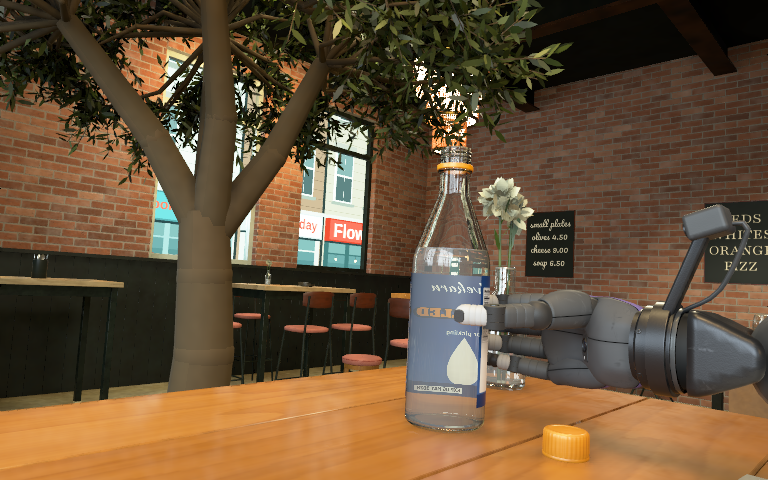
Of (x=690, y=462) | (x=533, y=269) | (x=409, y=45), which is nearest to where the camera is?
(x=690, y=462)

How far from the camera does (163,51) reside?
5.756m

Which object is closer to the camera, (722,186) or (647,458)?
(647,458)

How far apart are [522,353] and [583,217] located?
23.086 ft

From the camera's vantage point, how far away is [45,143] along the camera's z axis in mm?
4943

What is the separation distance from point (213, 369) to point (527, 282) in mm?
6102

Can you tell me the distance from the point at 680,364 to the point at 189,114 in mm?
3050

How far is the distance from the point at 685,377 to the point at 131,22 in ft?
9.896

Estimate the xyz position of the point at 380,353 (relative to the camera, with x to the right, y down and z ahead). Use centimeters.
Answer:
(-5.2, 168.1, 803.2)

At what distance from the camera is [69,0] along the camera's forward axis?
6.443 feet

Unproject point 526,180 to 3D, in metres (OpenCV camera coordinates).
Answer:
(2.019, -0.843, 7.682)

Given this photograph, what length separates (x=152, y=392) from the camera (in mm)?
5173

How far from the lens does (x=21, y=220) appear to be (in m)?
4.797

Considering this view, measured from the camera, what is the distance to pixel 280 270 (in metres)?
6.753

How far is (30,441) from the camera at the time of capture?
34.9 cm

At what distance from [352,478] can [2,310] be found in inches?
214.27

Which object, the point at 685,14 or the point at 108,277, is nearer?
the point at 685,14

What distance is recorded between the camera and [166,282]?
18.696 ft

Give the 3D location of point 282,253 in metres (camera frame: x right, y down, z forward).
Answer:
(-1.278, 0.170, 6.829)

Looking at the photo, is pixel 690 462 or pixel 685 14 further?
pixel 685 14

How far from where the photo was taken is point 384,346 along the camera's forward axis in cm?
809.7

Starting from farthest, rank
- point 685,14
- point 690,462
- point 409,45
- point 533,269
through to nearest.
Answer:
point 533,269, point 685,14, point 409,45, point 690,462

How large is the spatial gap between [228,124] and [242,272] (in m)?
4.566
